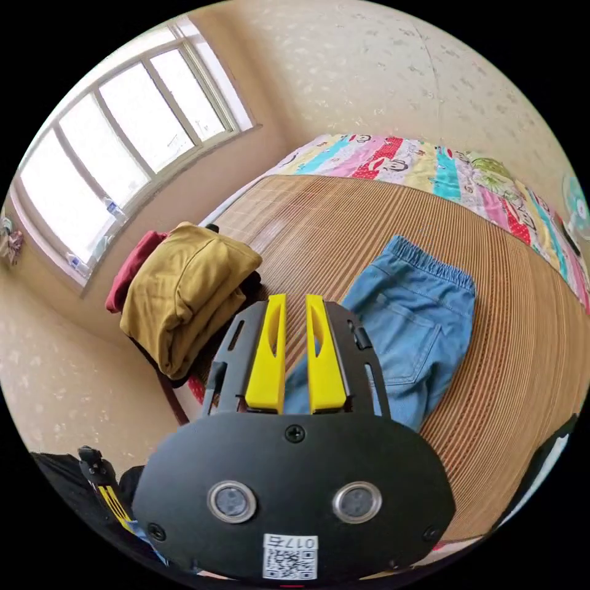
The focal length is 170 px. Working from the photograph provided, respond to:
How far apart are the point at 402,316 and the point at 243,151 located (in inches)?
61.16

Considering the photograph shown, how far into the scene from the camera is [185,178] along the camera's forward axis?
0.87 metres

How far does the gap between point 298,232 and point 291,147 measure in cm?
146.0

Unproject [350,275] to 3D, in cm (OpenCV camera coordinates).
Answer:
(12.0, -5.4, 35.1)

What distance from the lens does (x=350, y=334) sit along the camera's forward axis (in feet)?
0.28

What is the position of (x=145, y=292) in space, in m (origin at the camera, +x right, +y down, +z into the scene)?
(-0.296, -0.016, 0.267)

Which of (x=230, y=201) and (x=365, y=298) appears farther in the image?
(x=230, y=201)

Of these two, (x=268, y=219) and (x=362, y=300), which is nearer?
(x=362, y=300)

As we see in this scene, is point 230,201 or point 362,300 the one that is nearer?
point 362,300

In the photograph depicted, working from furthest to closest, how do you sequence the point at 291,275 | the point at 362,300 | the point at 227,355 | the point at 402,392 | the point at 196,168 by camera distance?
the point at 196,168
the point at 291,275
the point at 362,300
the point at 402,392
the point at 227,355

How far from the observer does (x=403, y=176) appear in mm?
471

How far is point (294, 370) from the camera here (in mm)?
288

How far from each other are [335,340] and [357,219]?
45.0 cm

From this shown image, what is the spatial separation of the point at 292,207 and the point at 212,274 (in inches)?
16.83

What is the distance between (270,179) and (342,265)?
2.321ft

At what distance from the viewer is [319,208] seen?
0.50 meters

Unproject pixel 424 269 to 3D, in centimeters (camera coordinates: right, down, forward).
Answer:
(25.6, -6.2, 28.0)

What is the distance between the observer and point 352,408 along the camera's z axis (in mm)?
56

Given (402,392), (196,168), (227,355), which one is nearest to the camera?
(227,355)

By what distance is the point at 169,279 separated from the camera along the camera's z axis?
0.838 feet

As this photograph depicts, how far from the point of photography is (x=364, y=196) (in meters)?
0.47

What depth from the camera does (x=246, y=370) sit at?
6.9 centimetres

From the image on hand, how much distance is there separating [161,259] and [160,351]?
0.607 feet
